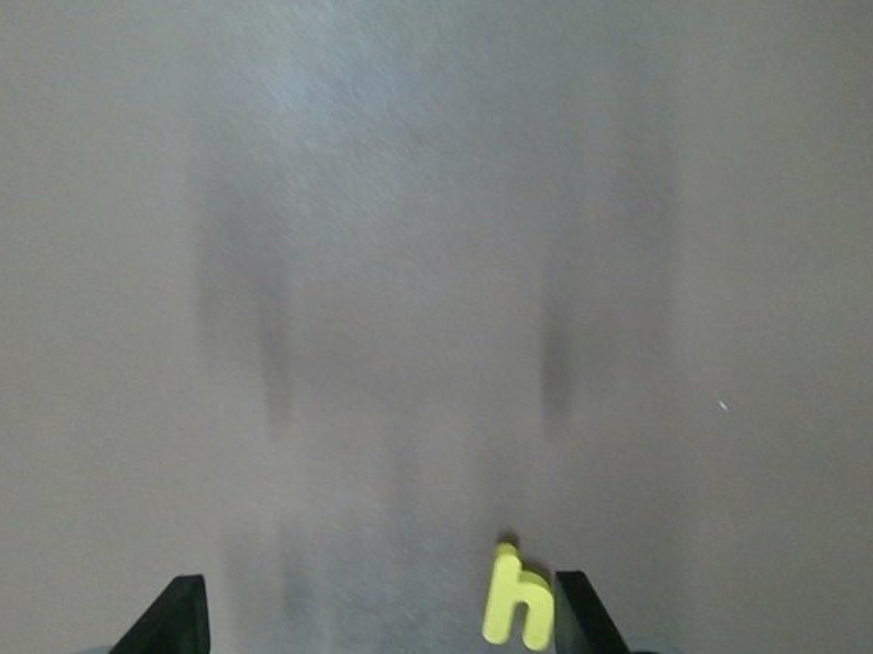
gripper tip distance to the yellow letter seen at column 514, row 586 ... 2 in
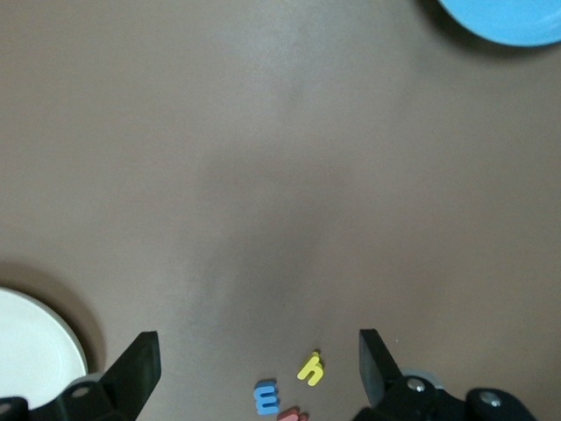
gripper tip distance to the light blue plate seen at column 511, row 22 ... 13 in
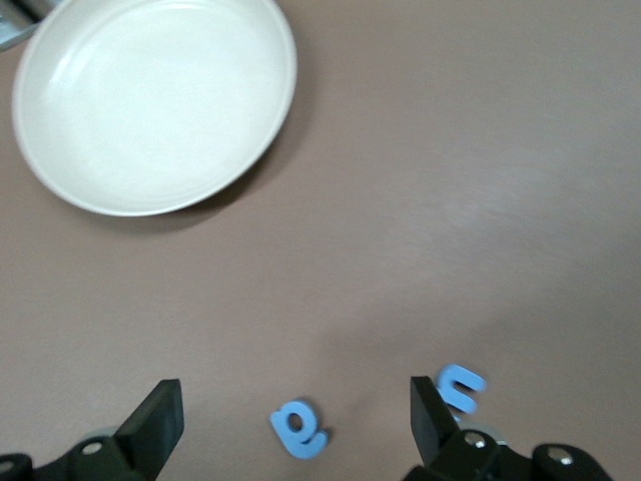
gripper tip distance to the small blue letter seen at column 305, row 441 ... 4 in
